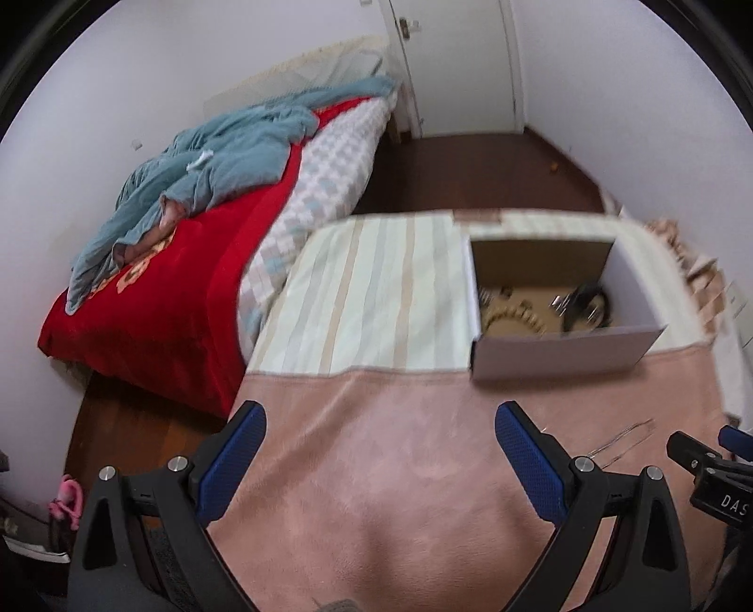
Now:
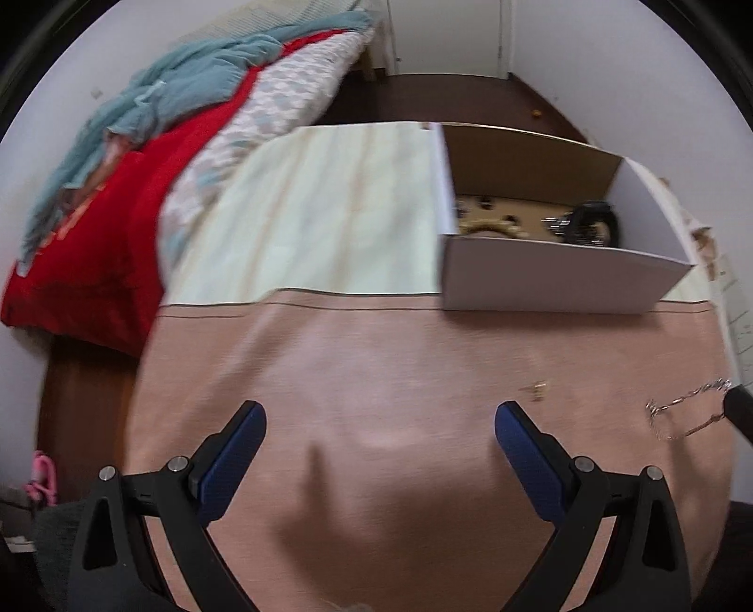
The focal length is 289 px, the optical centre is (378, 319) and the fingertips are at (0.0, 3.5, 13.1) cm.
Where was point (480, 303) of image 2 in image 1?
[499, 376]
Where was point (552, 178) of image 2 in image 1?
[556, 268]
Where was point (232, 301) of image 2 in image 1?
[314, 373]
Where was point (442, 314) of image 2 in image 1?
[473, 383]
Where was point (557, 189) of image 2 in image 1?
[562, 274]
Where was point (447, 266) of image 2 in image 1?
[473, 359]
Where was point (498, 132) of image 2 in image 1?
[511, 241]
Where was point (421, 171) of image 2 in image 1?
[456, 266]
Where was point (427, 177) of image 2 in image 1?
[460, 274]
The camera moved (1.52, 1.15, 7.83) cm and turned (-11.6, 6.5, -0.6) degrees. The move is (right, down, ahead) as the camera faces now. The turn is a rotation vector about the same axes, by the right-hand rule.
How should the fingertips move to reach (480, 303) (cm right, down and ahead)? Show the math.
Same point in image 1: (499, 376)
Lens distortion: too large to triangulate
Estimated depth ≈ 17.1 cm
Right of the camera ≈ 6.3 cm
Down from the camera ≈ -1.0 cm
From the fingertips = (right, down, depth) - fingertips = (6.3, -1.0, 17.1) - (0.0, 3.5, 13.1) = (6.3, -4.5, 4.0) cm
Is that point where the fingertips would close? no
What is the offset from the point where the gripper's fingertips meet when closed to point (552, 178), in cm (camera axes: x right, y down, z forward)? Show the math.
Same point in image 1: (556, 268)
Lens distortion: too large to triangulate
Estimated depth ≈ 19.4 cm
Right of the camera ≈ 15.0 cm
Down from the camera ≈ -12.2 cm
From the fingertips = (right, down, depth) - fingertips = (15.0, -12.2, 19.4) - (0.0, 3.5, 13.1) = (15.0, -15.7, 6.3) cm
Is that point where the fingertips would close? no
